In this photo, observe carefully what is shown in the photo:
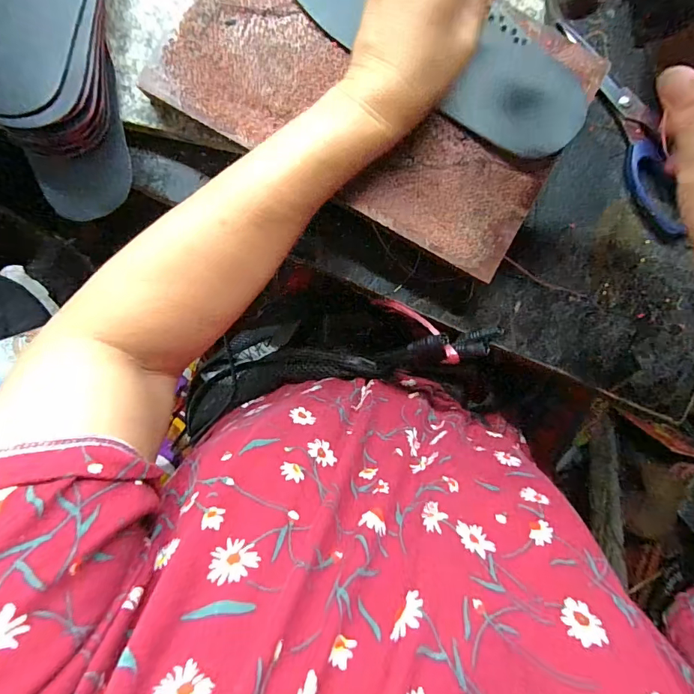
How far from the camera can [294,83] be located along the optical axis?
0.27 metres

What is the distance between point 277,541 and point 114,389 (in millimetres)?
114

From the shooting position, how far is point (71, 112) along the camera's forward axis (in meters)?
0.27

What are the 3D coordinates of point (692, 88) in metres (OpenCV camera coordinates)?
(0.162, -0.122, 0.188)

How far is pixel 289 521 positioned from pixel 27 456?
4.36 inches

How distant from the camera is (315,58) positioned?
27.2cm

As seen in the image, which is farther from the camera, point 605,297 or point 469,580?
point 605,297

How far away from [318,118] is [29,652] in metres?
0.26

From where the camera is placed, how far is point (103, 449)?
0.600 feet

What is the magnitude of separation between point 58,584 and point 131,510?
3.6 cm

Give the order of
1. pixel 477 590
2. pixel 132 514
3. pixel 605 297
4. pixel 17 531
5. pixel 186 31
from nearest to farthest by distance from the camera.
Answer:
pixel 17 531
pixel 132 514
pixel 477 590
pixel 186 31
pixel 605 297

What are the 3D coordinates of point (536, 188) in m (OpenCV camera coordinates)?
(0.134, -0.113, 0.289)

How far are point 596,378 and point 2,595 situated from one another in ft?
1.20

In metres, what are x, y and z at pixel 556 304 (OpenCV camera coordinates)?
(0.165, -0.036, 0.335)

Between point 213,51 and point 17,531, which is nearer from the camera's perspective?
point 17,531

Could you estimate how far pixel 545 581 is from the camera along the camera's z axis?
21.8cm

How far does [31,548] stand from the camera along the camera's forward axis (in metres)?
0.15

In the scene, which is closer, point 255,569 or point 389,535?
point 255,569

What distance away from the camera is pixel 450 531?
225 millimetres

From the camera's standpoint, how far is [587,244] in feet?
1.09

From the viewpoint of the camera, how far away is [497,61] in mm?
273

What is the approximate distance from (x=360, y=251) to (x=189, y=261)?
0.463ft

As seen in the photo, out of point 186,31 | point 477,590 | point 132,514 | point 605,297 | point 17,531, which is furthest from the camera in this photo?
point 605,297
